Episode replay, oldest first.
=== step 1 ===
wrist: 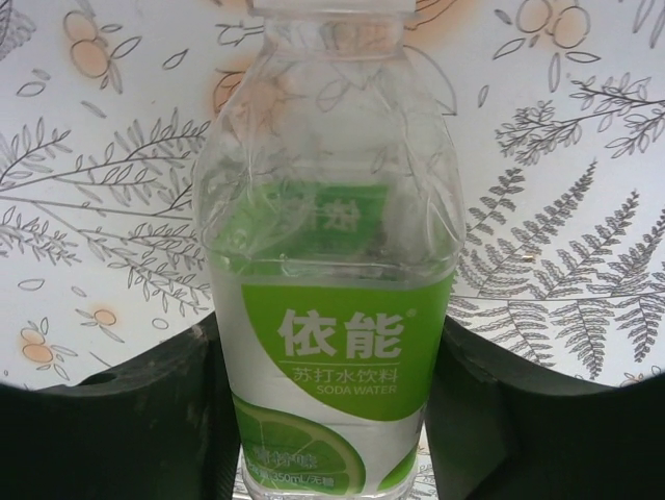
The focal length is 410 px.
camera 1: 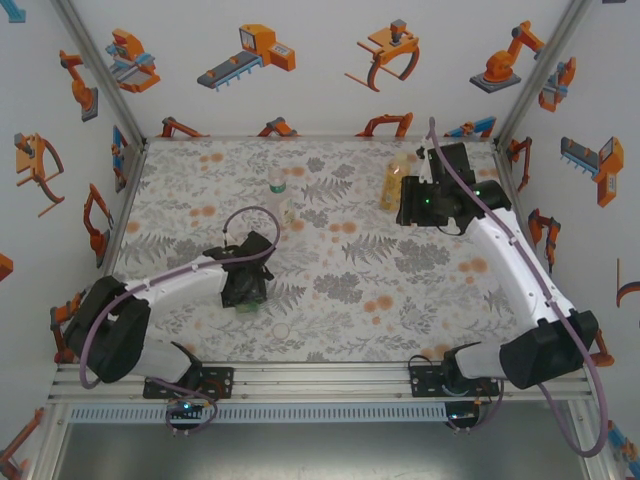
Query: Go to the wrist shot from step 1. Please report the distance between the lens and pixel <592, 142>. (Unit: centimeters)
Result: 11.9 centimeters
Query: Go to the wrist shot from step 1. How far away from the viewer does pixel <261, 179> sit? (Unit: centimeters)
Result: 8.4 centimeters
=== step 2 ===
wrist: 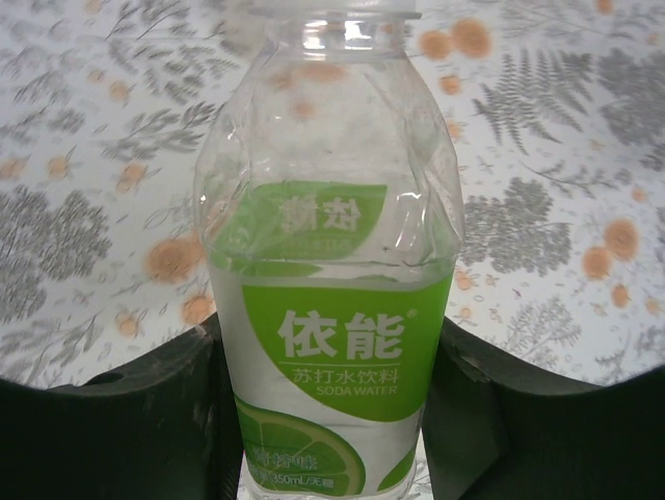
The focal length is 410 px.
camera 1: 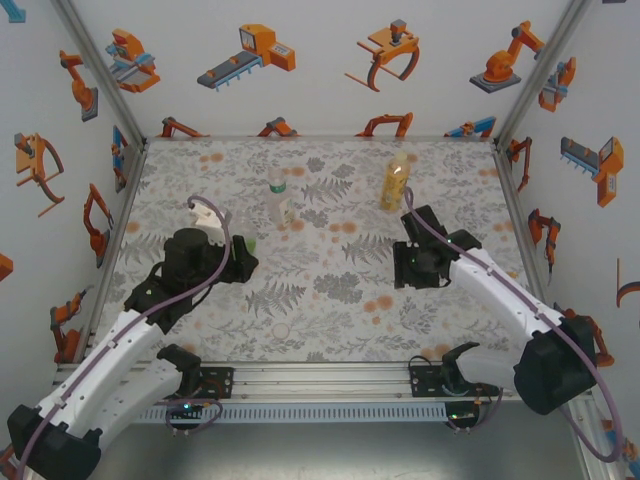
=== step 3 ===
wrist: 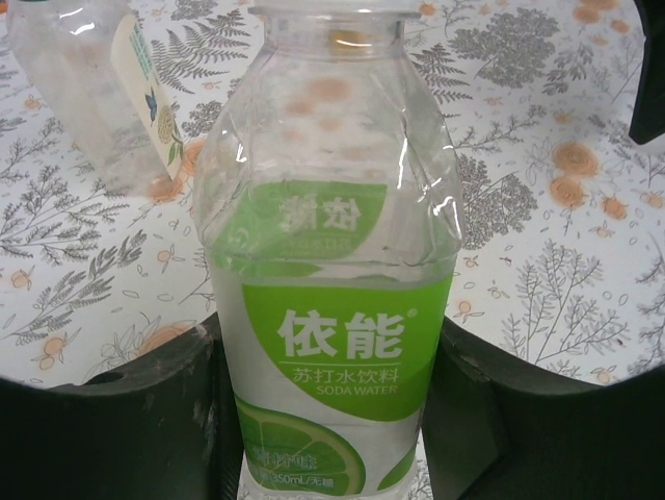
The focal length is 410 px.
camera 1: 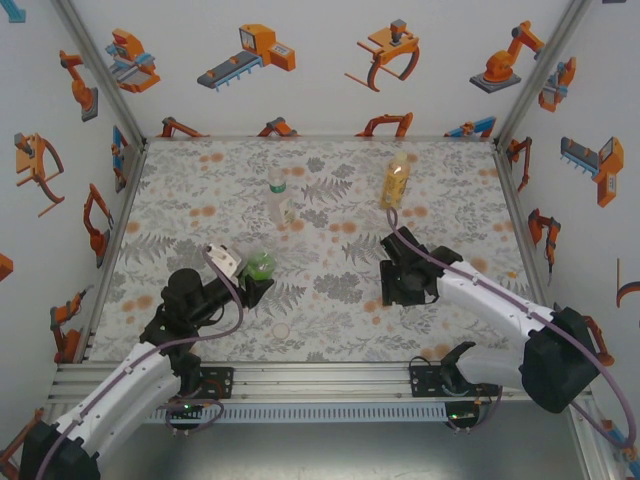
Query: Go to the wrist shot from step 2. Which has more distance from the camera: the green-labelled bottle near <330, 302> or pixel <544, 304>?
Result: pixel <544, 304>
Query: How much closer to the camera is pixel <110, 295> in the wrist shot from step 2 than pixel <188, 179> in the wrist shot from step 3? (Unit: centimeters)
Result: 6.3 centimeters
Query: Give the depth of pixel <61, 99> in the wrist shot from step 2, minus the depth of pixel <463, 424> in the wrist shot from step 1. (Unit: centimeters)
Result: 20.2 centimeters
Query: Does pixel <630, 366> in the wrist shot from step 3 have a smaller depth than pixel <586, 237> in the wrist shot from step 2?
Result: yep
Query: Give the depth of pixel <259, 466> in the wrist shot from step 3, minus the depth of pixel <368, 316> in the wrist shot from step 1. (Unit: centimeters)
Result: 3.1 centimeters
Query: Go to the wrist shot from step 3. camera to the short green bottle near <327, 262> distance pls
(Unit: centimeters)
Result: 7.7 centimeters
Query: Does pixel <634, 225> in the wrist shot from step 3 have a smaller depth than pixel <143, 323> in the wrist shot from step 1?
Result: nope
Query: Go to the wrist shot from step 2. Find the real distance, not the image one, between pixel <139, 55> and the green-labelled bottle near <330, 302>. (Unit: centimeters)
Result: 30.4 centimeters
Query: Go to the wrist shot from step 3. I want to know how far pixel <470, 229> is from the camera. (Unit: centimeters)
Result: 31.7 centimeters
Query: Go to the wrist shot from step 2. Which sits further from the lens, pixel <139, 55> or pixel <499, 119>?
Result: pixel <499, 119>
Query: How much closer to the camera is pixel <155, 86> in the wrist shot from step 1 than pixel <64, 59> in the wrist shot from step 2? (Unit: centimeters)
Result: 17.0 centimeters
